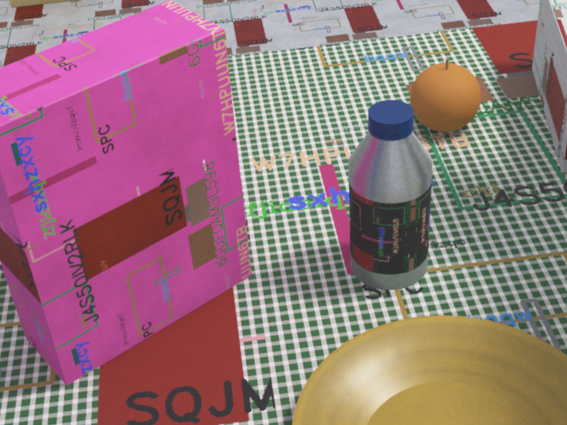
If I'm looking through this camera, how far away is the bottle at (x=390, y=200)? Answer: I'd estimate 627 mm.
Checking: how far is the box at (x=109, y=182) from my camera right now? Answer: Roughly 568 mm from the viewpoint.
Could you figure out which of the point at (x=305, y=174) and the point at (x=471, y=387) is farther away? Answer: The point at (x=305, y=174) is the farther one.
